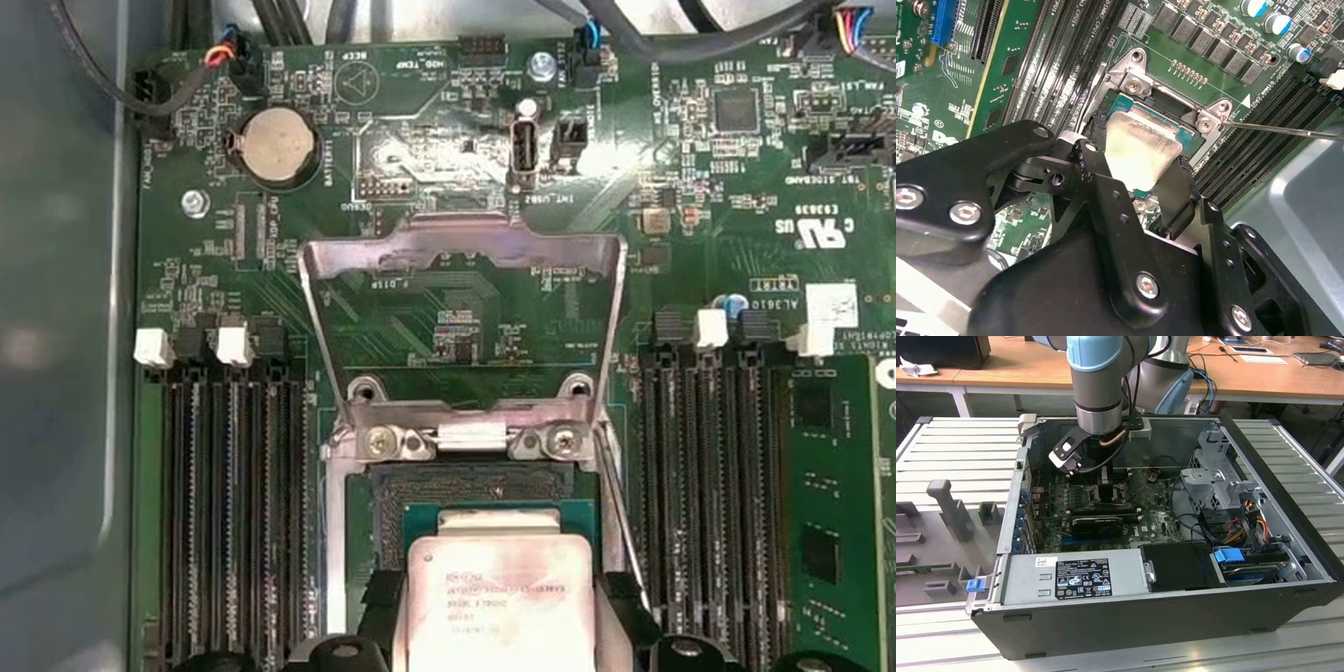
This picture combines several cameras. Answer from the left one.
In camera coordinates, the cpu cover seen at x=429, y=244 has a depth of 179 millimetres.
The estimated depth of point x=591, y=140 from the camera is 180 millimetres.
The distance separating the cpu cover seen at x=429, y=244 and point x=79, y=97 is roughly 92 millimetres.
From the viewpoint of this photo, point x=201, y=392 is 175 millimetres away.
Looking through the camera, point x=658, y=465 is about 170 millimetres away.
